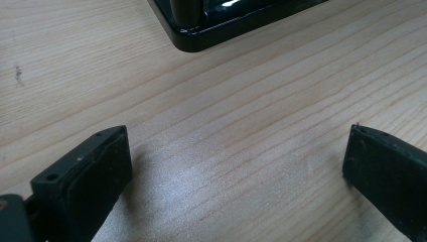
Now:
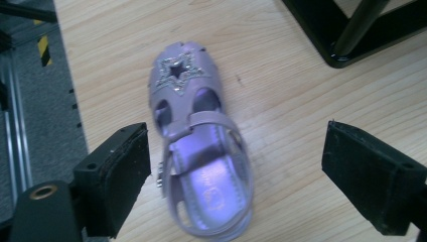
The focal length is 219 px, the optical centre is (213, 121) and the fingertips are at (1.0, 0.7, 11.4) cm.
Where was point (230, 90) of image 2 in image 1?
out of view
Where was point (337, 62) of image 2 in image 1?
[186, 38]
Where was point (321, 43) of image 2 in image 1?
[161, 12]
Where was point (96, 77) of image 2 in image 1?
out of view
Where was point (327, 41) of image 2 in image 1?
[168, 9]
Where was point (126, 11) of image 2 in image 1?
out of view
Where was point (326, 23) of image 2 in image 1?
out of view
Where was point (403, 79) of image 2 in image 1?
[292, 66]
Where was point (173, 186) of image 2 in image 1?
out of view
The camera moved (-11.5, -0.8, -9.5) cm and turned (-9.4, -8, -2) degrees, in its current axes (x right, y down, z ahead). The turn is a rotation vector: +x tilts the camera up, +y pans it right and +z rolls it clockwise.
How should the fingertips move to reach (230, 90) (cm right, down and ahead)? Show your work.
Same point in image 1: out of view, so can't triangulate
Estimated depth ≈ 22.1 cm
Right of the camera = (x − centre x) × depth / focal length = (230 − 213) × 22.1 / 219 = 1.7 cm
Down from the camera = (y − centre y) × depth / focal length = (90 − 121) × 22.1 / 219 = -3.1 cm
From the fingertips = (right, down, depth) − fingertips = (1.7, -3.1, 22.1) − (1.0, 0.7, 11.4) = (0.7, -3.8, 10.7) cm
Would closing now pinch that exact spot? no
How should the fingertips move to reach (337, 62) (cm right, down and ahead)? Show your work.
Same point in image 1: (186, 38)
Lens distortion: small
With the camera's turn undone = (186, 38) rotated by (9.4, 8, 2) degrees = (220, -6)
Shift in x = 220 − 337 = -117 px
Pixels from centre = 220 − 213 = 7 px
Depth = (focal length × move right − pixels from centre × move ahead) / shift = (219 × (-11.5) − 7 × (-9.5)) / (-117) = (-2518.5 − (-66.5)) / (-117) = -2452 / (-117) = 21.0 cm
Right of the camera ≈ 12.1 cm
Down from the camera ≈ -5.7 cm
From the fingertips = (right, down, depth) − fingertips = (12.1, -5.7, 21.0) − (1.0, 0.7, 11.4) = (11.1, -6.4, 9.6) cm
Would closing now pinch that exact spot? no
